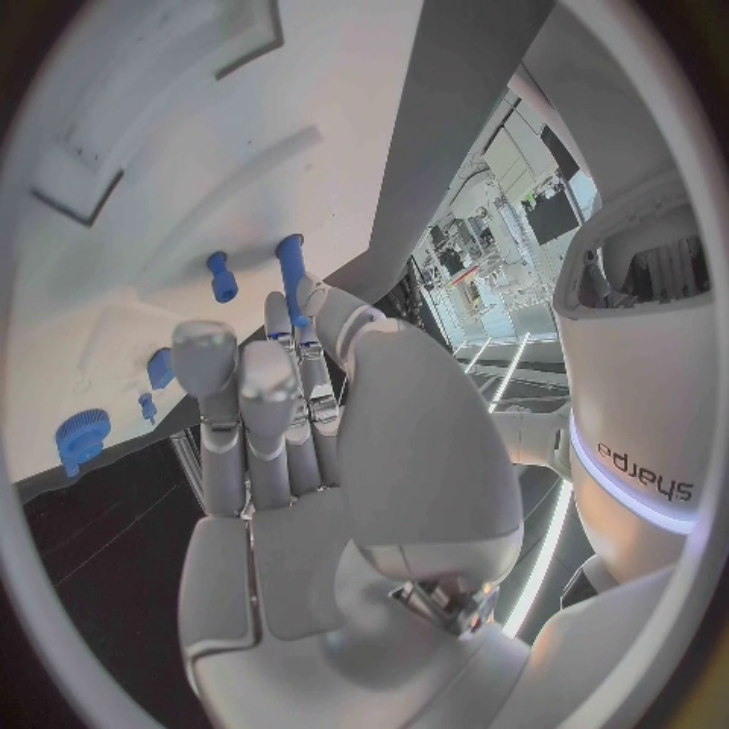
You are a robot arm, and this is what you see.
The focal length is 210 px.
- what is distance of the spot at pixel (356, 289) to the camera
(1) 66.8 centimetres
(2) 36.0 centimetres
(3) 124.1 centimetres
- (2)
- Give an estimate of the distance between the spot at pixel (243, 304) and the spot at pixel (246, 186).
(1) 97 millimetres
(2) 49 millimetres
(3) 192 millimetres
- (1)
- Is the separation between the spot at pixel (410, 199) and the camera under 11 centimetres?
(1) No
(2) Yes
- (1)
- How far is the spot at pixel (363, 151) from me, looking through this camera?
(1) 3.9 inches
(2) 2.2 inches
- (1)
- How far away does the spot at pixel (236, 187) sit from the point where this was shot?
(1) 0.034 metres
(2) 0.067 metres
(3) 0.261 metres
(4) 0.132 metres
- (2)
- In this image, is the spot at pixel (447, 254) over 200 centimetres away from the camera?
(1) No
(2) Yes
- (2)
